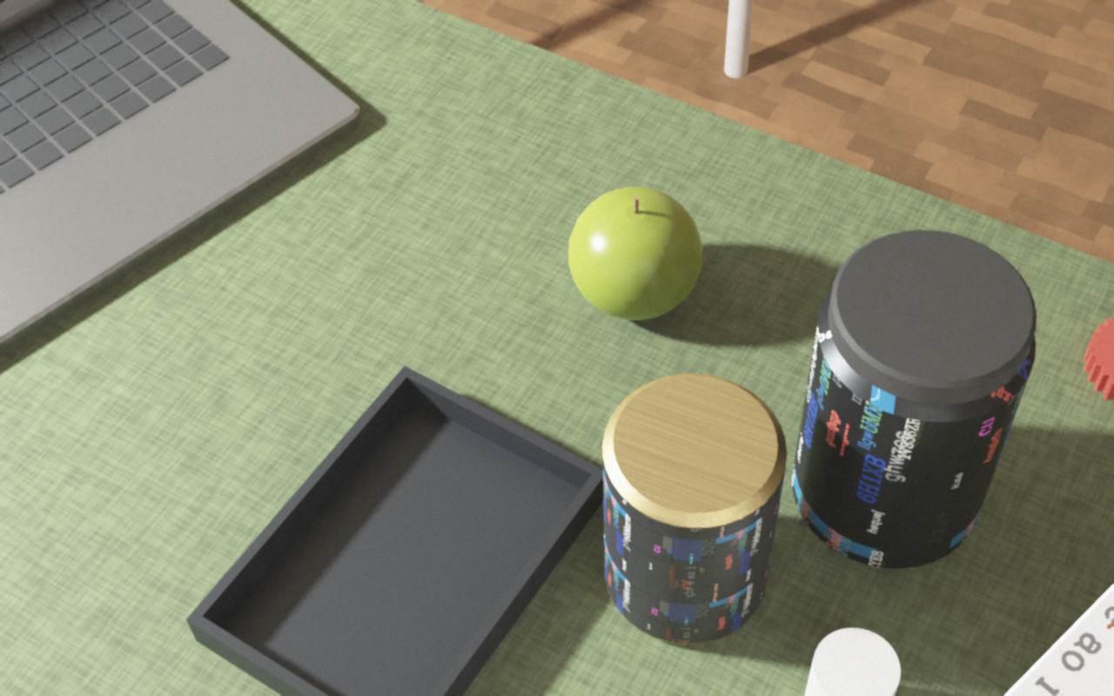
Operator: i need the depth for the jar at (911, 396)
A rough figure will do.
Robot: 60 centimetres
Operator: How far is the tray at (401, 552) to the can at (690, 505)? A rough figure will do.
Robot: 17 centimetres
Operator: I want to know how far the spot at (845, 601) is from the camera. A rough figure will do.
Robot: 69 centimetres
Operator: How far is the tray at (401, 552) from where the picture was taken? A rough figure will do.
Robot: 71 centimetres
